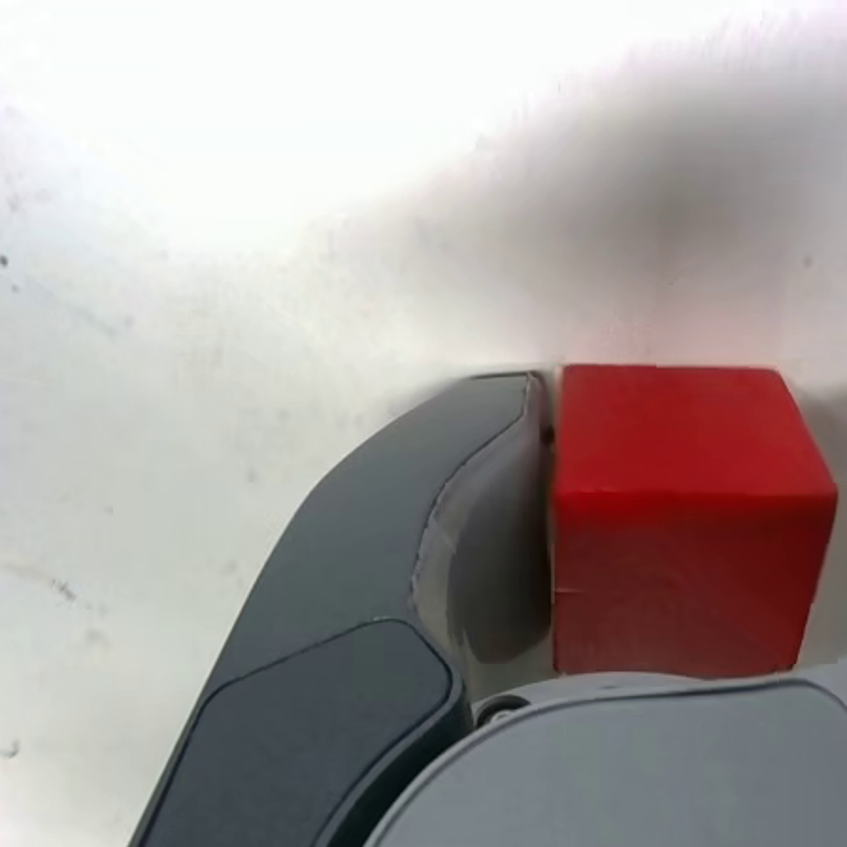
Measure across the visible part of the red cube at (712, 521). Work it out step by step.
Actual size: about 3.9 cm
Edges: (552, 518), (832, 524)
Apparent size = sqrt((832 - 552)^2 + (524 - 518)^2) = 280 px
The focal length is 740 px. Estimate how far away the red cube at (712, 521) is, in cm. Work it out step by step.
Distance from the camera = focal length * actual size / apparent size = 740 * 3.9 / 280 = 10.3 cm
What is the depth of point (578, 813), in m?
0.054
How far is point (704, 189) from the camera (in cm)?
11.8
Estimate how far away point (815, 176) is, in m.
0.116
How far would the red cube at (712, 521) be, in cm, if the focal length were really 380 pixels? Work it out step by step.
Distance from the camera = focal length * actual size / apparent size = 380 * 3.9 / 280 = 5.3 cm
